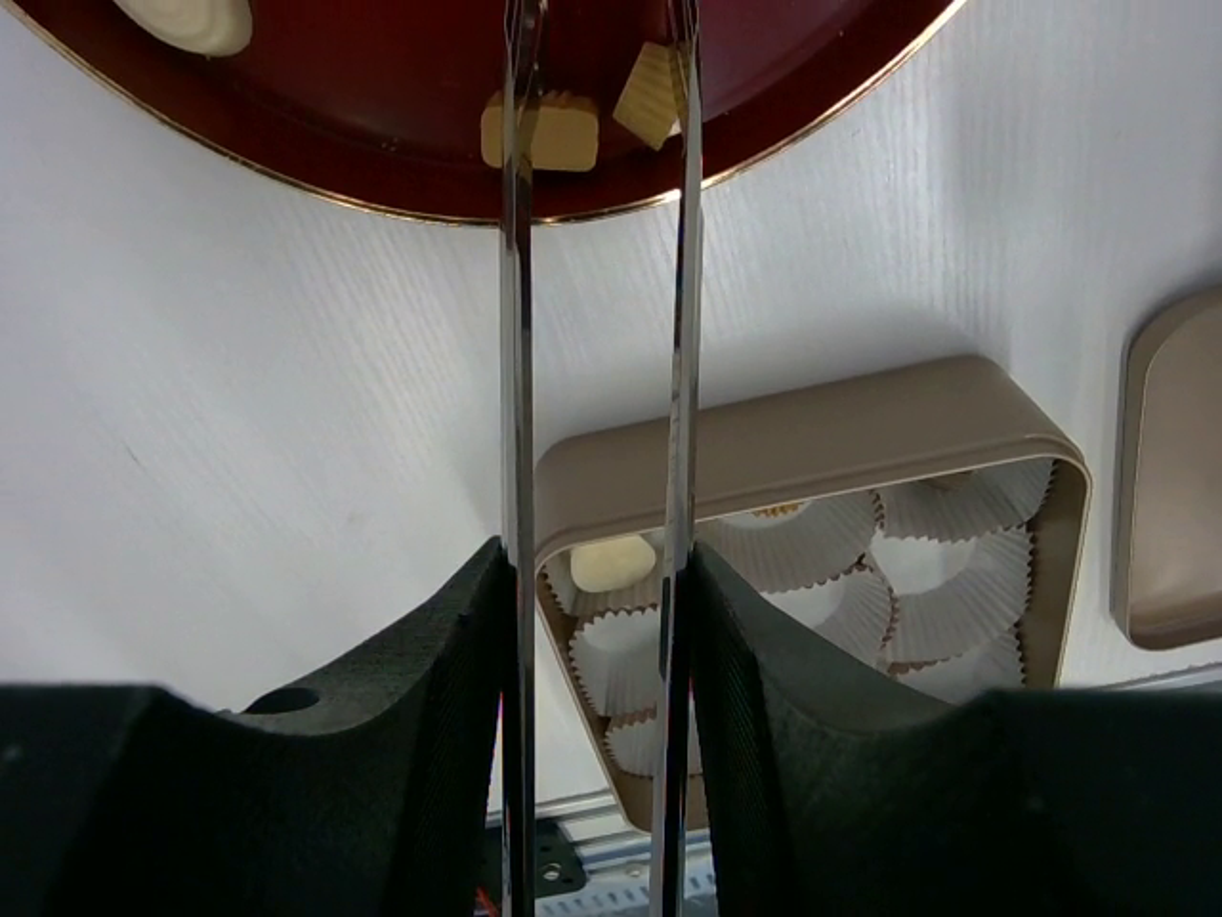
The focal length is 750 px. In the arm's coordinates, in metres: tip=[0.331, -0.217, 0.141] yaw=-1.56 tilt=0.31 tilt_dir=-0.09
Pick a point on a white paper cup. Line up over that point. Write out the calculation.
White paper cup: pixel (995, 497)
Where the gripper would land: (586, 315)
Gap right in the image ≈ 0.152 m
Gap up in the image ≈ -0.064 m
Image right, in the arm's axes = (cos(yaw), sin(yaw)) = (cos(-1.56), sin(-1.56)) = (0.011, -1.000)
Image up, in the arm's axes = (-sin(yaw), cos(yaw)) = (1.000, 0.011)
Move = gap right * image right + gap up * image up = 0.152 * (0.011, -1.000) + (-0.064) * (1.000, 0.011) = (-0.062, -0.153) m
Target = tip + move = (0.331, -0.217) + (-0.062, -0.153) = (0.269, -0.370) m
Length of the move = sqrt((-0.062)^2 + (-0.153)^2) = 0.165 m
Lined up already (within 0.02 m)? 0.165 >= 0.02, so no
